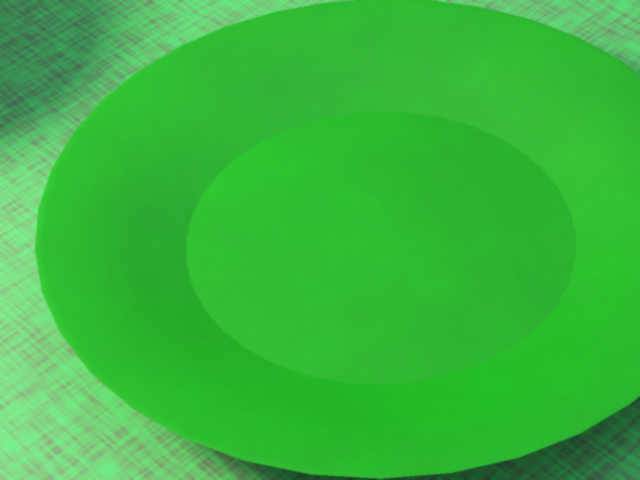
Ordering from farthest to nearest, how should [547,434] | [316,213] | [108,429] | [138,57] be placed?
1. [138,57]
2. [316,213]
3. [108,429]
4. [547,434]

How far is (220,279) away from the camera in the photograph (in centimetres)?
62.8

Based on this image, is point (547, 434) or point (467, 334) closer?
point (547, 434)

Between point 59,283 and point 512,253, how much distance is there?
17.3cm

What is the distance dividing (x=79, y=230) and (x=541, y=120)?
197 millimetres

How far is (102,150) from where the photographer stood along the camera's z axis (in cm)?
66.3

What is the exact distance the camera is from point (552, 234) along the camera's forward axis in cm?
63.7

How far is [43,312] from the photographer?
24.61 inches

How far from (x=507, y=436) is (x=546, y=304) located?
0.259ft

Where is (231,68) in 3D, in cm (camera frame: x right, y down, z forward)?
(-3.8, -7.4, 70.2)

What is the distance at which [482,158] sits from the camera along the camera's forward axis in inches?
26.43

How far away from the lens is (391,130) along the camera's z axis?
68.6 centimetres

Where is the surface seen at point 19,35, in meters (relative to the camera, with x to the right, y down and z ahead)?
(-0.139, -0.094, 0.753)

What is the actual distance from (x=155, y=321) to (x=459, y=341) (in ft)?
0.370

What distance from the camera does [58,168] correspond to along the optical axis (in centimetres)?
65.1

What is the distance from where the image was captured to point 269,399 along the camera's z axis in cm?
57.6

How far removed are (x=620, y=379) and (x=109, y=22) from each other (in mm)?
317

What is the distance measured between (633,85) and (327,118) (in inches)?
5.06

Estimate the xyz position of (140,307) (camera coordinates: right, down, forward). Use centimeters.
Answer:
(-6.7, 2.5, 60.9)

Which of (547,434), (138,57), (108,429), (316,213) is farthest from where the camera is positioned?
(138,57)

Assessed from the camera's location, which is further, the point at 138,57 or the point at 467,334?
the point at 138,57

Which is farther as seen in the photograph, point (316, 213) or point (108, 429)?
point (316, 213)

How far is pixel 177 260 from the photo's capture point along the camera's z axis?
2.083ft
